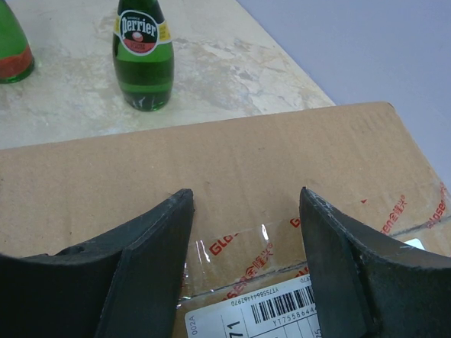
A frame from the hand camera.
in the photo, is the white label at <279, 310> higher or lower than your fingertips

lower

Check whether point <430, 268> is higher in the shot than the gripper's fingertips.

no

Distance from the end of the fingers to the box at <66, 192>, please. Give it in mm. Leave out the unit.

82

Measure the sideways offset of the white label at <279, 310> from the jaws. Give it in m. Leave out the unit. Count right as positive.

0.016

